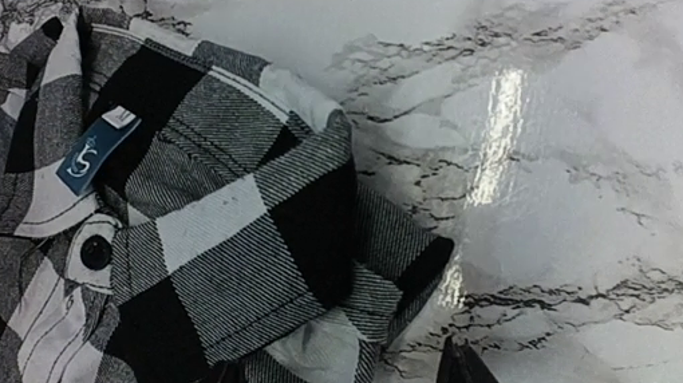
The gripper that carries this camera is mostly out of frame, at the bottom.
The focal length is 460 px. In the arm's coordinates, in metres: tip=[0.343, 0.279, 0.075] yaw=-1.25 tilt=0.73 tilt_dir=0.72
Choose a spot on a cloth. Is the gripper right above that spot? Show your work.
Cloth: at (225, 239)
Where the gripper would land: (356, 360)
Gap right in the image ≈ -0.032 m
Gap up in the image ≈ 0.033 m
Image right, in the arm's axes = (cos(yaw), sin(yaw)) = (cos(-1.25), sin(-1.25)) = (0.315, -0.949)
Image up, in the arm's axes = (-sin(yaw), cos(yaw)) = (0.949, 0.315)
Move = gap right × image right + gap up × image up = -0.032 × (0.315, -0.949) + 0.033 × (0.949, 0.315) = (0.021, 0.041) m
New position = tip + move = (0.343, 0.279) + (0.021, 0.041) = (0.364, 0.320) m
Length of the move = √(0.021² + 0.041²) = 0.046 m
Lined up (within 0.02 m)? 0.046 ≥ 0.02, so no
